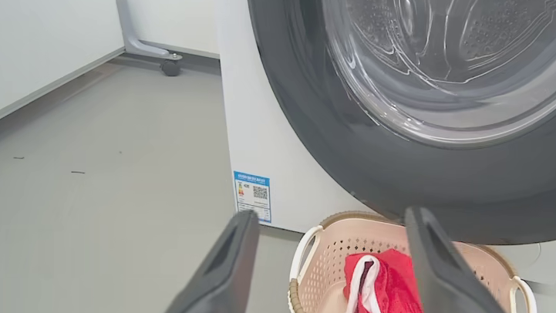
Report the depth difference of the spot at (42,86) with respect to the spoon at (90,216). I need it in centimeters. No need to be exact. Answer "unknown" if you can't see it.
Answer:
unknown
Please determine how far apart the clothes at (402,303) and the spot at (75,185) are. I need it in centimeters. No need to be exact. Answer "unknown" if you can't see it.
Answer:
roughly 64 cm
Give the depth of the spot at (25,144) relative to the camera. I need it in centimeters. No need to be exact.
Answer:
roughly 87 cm
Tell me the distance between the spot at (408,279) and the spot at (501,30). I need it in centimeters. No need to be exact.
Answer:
roughly 32 cm
